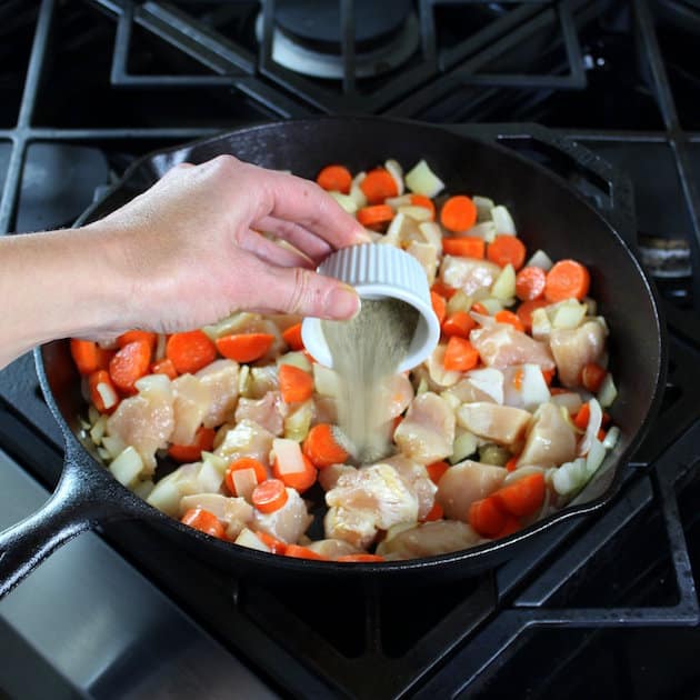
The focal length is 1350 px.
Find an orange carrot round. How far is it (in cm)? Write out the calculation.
Pixel: (245, 346)
Opposite edges: (217, 348), (271, 343)
Size in the image = √((271 − 217)² + (348 − 343)²) = 54 px
Physical size ≈ 2.6 cm
Distance from the camera = focal length × physical size ÷ size in the image = 1350 × 2.6 ÷ 54 = 65.0 cm
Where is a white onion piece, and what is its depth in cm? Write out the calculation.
Pixel: (591, 428)
Opposite edges: (583, 456), (598, 402)
Size in the image = √((598 − 583)² + (456 − 402)²) = 56 px
Physical size ≈ 2.5 cm
Distance from the camera = focal length × physical size ÷ size in the image = 1350 × 2.5 ÷ 56 = 60.3 cm
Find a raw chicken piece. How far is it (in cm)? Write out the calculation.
Pixel: (430, 540)
Opposite edges: (377, 549), (476, 532)
Size in the image = √((476 − 377)² + (549 − 532)²) = 100 px
Physical size ≈ 4.2 cm
Distance from the camera = focal length × physical size ÷ size in the image = 1350 × 4.2 ÷ 100 = 56.7 cm
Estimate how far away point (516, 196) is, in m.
0.682
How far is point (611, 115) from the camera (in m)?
0.783
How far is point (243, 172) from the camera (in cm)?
55.7
